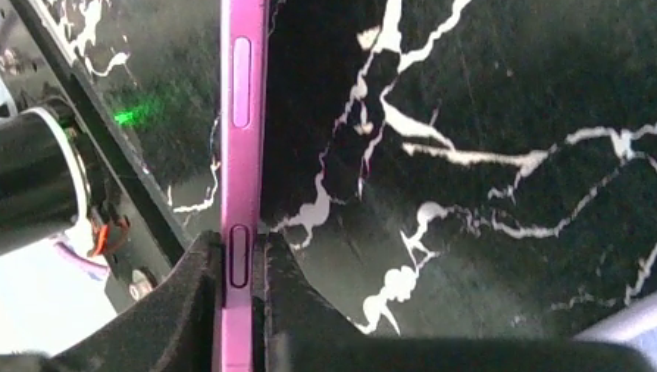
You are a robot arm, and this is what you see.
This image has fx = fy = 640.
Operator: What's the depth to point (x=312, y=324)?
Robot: ~8.9 centimeters
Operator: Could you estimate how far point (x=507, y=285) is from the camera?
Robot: ~14.9 centimeters
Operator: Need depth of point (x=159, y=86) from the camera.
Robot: ~23.7 centimeters
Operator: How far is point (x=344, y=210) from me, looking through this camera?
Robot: ~18.2 centimeters
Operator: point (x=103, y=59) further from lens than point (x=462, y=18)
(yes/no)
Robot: Yes
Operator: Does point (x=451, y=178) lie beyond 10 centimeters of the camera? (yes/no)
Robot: Yes
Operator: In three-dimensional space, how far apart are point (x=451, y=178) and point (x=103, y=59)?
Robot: ~17.9 centimeters
